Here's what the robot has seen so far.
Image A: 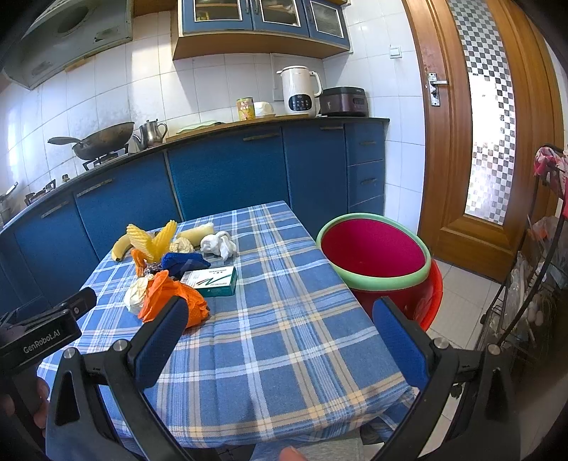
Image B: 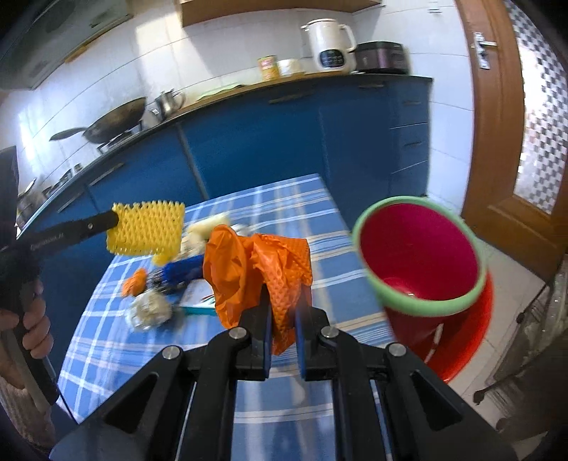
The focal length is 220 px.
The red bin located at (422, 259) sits 41.9 cm from the camera.
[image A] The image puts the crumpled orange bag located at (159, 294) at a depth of 24.1 cm.
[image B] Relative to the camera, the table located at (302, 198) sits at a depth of 44.0 cm.
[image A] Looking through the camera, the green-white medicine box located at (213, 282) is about 30.7 cm away.
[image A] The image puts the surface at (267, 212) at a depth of 57.3 cm.
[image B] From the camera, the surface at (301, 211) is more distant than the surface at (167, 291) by 11.9 cm.
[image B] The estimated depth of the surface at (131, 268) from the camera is 39.5 cm.
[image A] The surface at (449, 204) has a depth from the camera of 90.7 cm.
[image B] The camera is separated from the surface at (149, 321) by 22.8 cm.
